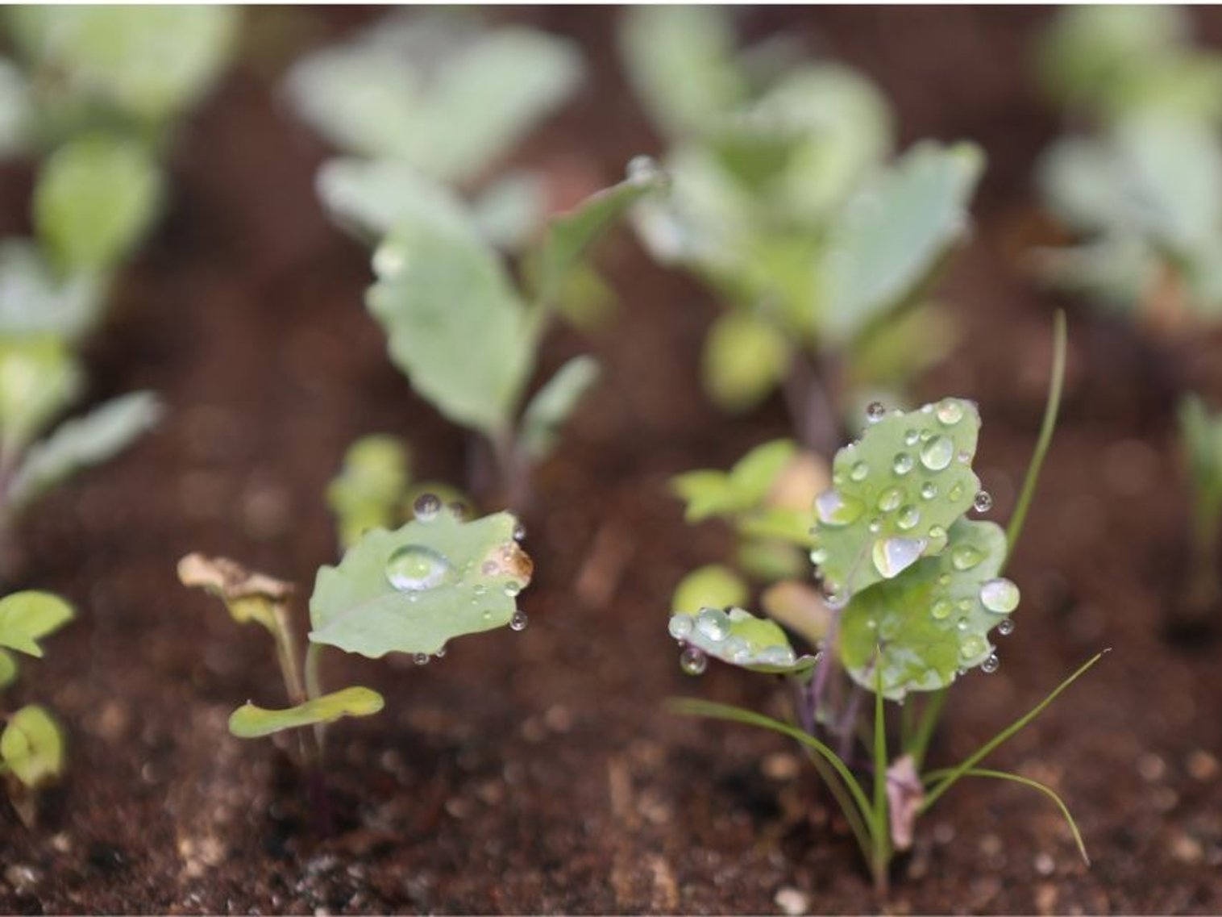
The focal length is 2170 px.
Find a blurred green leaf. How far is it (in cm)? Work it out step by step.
Pixel: (420, 585)
Edge pixels: (311, 618), (525, 553)
Size in the image = √((525 - 311)² + (618 - 553)²) = 224 px
Actual size ≈ 2.7 cm
Distance from the camera = focal length · actual size / size in the image = 2170 · 2.7 / 224 = 26.2 cm
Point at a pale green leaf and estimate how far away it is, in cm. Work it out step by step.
Pixel: (435, 92)
Edge pixels: (290, 97), (580, 79)
Size in the image = √((580 - 290)² + (97 - 79)²) = 291 px
Actual size ≈ 5.1 cm
Distance from the camera = focal length · actual size / size in the image = 2170 · 5.1 / 291 = 38.0 cm
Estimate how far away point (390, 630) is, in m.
0.259
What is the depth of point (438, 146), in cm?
36.7
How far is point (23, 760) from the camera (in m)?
0.270
